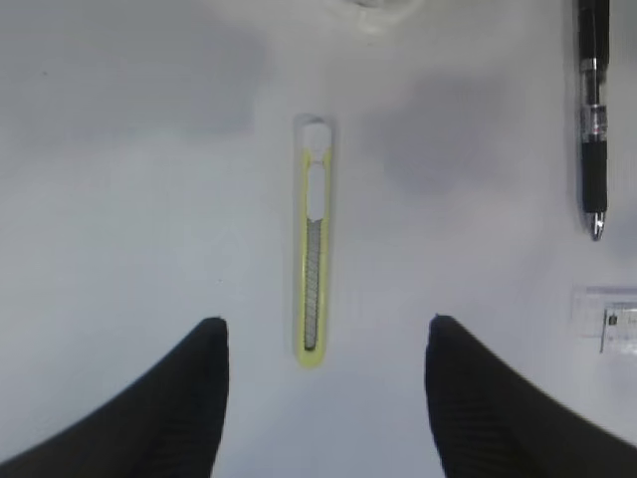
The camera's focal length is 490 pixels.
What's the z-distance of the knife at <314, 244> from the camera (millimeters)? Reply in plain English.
Measured from the camera, the knife at <314, 244> is 256 mm away.

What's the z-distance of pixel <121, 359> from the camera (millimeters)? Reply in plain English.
Measured from the camera, pixel <121, 359> is 255 mm away.

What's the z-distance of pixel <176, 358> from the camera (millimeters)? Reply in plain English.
Measured from the camera, pixel <176, 358> is 96 mm away.

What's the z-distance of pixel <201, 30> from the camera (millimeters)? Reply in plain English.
Measured from the camera, pixel <201, 30> is 239 mm away.

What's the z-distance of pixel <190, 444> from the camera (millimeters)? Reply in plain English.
Measured from the camera, pixel <190, 444> is 90 mm away.

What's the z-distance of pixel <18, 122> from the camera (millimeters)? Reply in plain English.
Measured from the camera, pixel <18, 122> is 235 mm away.

